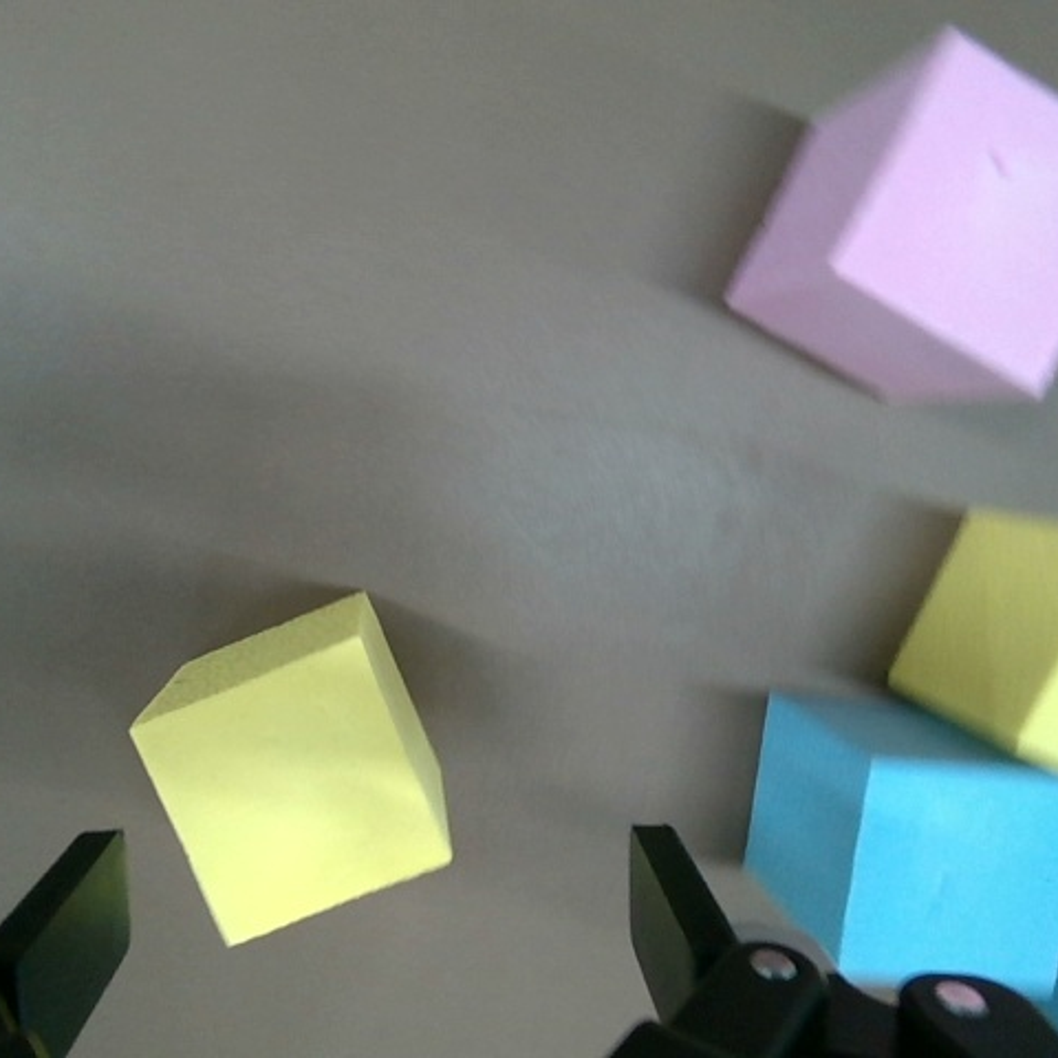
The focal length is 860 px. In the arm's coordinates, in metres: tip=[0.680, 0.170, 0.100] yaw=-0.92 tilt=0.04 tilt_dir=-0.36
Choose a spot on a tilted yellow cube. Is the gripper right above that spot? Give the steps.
Tilted yellow cube: at (294, 770)
Spot straight below the gripper: (383, 761)
Offset right in the picture ≈ -0.022 m
Offset up in the picture ≈ -0.002 m
Picture right, in the arm's axes = (cos(yaw), sin(yaw)) = (cos(-0.92), sin(-0.92)) = (0.606, -0.796)
Picture up, in the arm's axes = (-sin(yaw), cos(yaw)) = (0.796, 0.606)
Move = offset right × picture right + offset up × picture up = -0.022 × (0.606, -0.796) + (-0.002) × (0.796, 0.606) = (-0.015, 0.016) m
Goal = tip + move = (0.680, 0.170) + (-0.015, 0.016) = (0.665, 0.186) m
Distance to move = √((-0.015)² + 0.016²) = 0.022 m
Lined up (within 0.02 m)? 0.022 ≥ 0.02, so no
